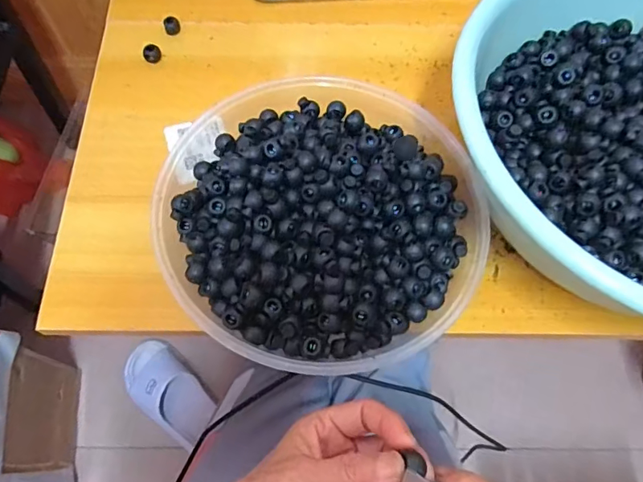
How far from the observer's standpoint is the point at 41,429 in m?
0.65

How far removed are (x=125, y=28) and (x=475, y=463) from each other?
767 mm

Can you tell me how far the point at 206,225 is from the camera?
0.34 meters

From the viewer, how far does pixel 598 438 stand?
0.79 m

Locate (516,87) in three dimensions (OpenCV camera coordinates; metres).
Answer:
(0.150, -0.119, 0.383)

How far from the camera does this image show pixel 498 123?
0.37m

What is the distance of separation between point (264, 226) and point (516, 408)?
0.66 metres

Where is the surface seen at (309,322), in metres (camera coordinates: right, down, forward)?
(-0.009, 0.055, 0.323)

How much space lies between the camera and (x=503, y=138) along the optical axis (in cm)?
35.9

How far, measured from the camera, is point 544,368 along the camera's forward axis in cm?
82.5

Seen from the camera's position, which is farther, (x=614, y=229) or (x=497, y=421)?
(x=497, y=421)

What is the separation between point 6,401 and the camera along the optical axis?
22.54 inches

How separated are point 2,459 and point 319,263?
501mm

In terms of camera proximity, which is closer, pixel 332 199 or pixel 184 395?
pixel 332 199

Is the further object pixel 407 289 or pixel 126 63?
pixel 126 63

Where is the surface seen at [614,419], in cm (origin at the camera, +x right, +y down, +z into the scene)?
(46.4, 28.4, 79.8)

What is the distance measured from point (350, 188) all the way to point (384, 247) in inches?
1.89

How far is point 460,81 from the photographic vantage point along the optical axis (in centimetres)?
31.7

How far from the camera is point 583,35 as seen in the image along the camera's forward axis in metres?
0.41

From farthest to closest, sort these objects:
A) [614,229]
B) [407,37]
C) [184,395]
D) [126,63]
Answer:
[184,395] → [407,37] → [126,63] → [614,229]

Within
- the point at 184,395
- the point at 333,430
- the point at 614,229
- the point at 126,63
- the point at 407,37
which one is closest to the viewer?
the point at 333,430

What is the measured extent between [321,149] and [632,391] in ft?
2.47

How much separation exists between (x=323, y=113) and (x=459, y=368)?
23.09 inches
